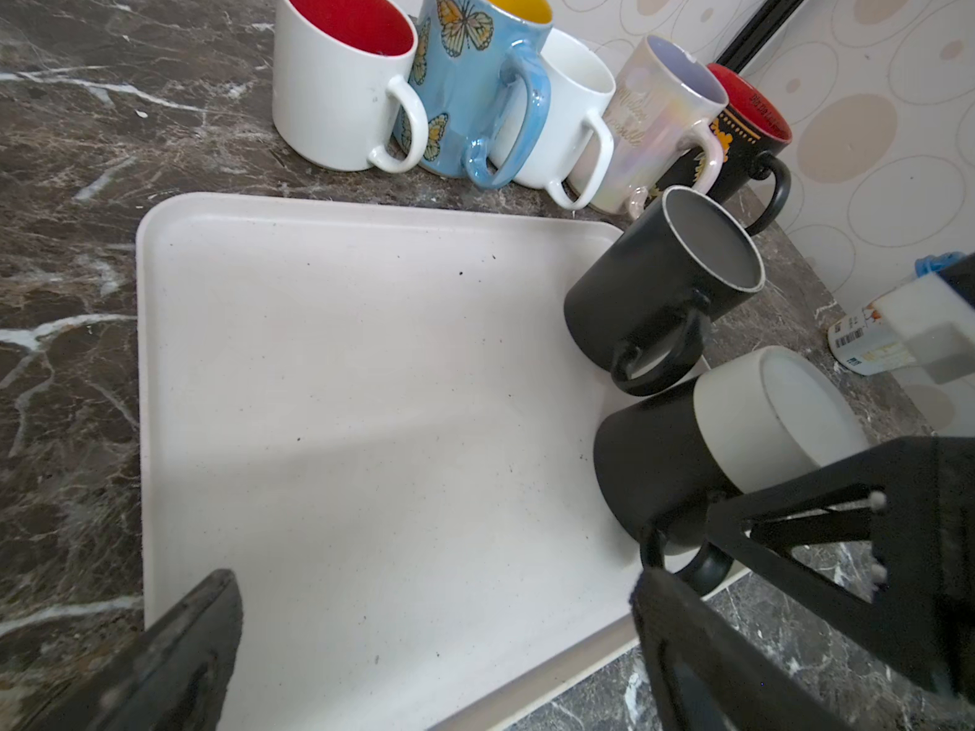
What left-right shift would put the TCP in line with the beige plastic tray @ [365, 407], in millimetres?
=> Estimate: 37 mm to the left.
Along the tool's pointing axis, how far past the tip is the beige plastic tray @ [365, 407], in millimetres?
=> 127 mm in the pointing direction.
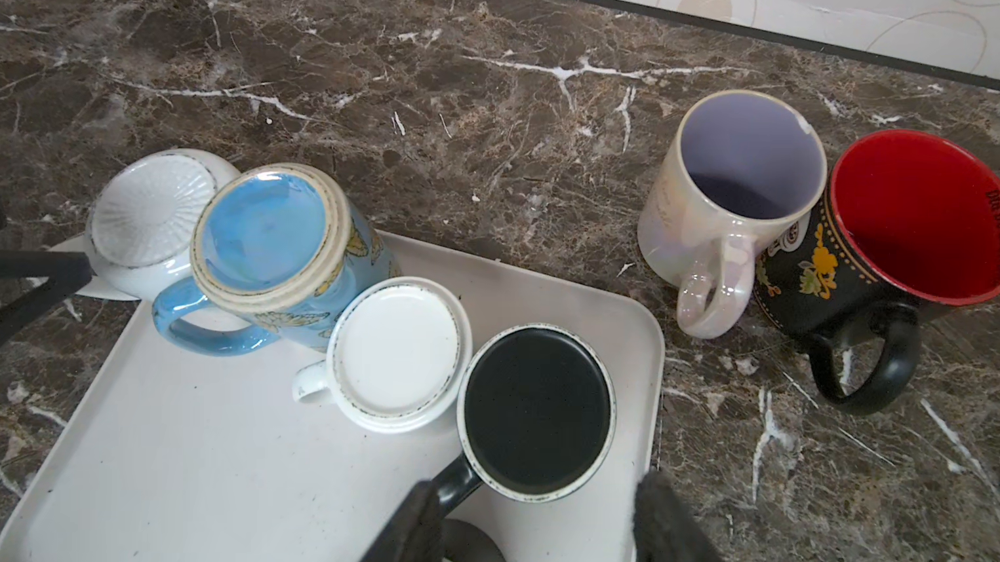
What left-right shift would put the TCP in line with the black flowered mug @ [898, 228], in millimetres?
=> Estimate: 259 mm to the right.
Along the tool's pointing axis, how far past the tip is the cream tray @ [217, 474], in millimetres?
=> 139 mm in the pointing direction.
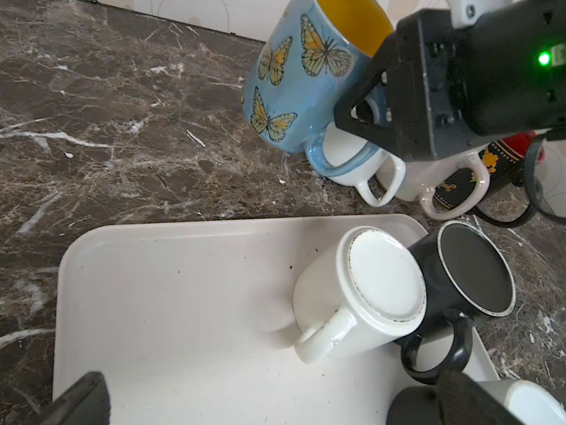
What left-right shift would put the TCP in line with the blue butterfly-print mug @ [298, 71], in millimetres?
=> Estimate: 19 mm to the right.
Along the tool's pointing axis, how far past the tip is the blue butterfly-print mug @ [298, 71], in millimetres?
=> 190 mm in the pointing direction.
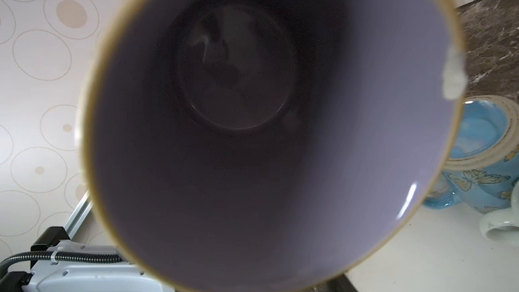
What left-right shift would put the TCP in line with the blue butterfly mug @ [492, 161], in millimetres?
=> Estimate: 199 mm to the right.
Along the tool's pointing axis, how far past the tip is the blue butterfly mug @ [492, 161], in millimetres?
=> 110 mm in the pointing direction.
